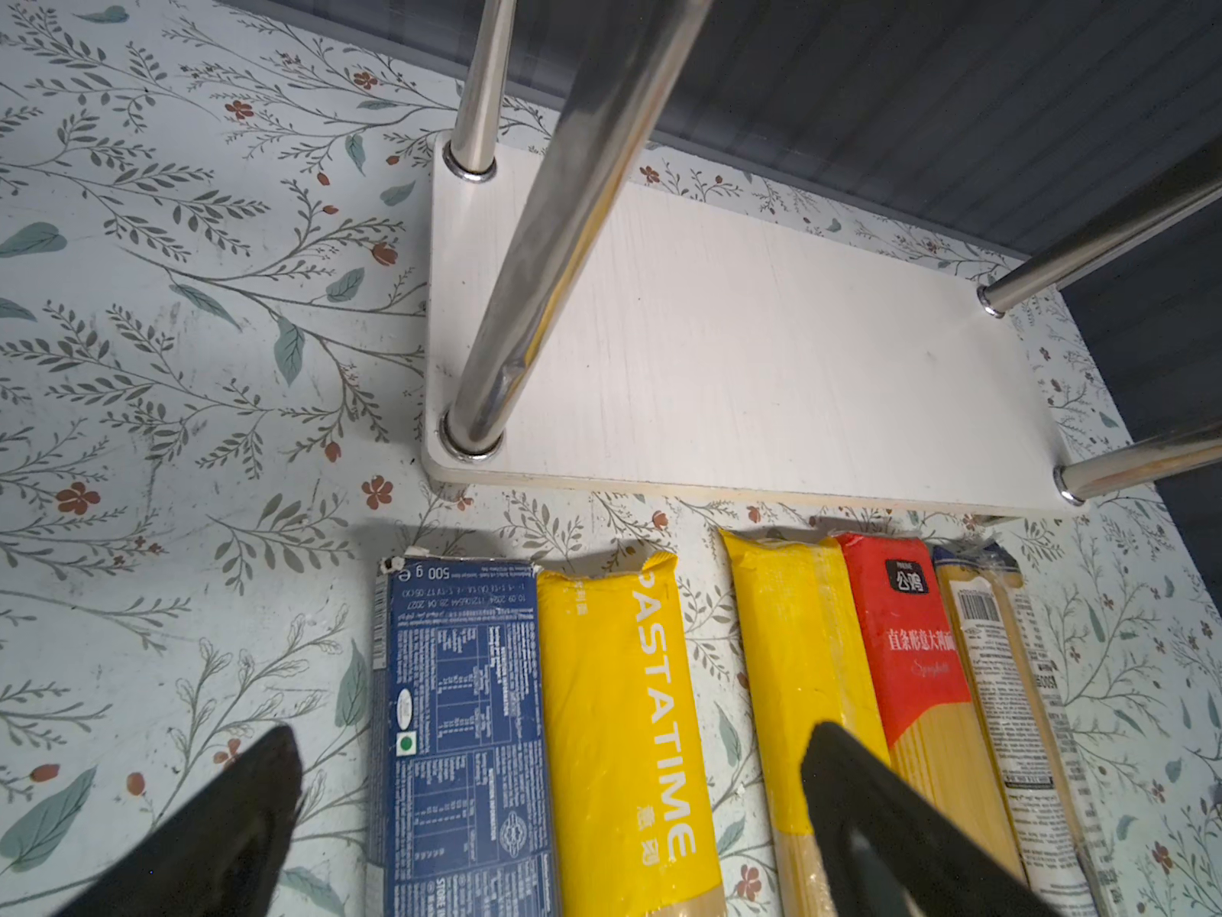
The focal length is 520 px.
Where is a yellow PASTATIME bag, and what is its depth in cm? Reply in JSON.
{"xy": [808, 673], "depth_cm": 30.0}
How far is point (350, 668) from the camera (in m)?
0.244
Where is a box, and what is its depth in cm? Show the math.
Location: (462, 854)
Endpoints: (371, 736), (543, 736)
Size in the image = 543 - 371 = 172 px
True size ≈ 7.4 cm
Depth = focal length * true size / size in the image = 520 * 7.4 / 172 = 22.4 cm
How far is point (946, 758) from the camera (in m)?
0.313
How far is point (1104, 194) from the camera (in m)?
0.622
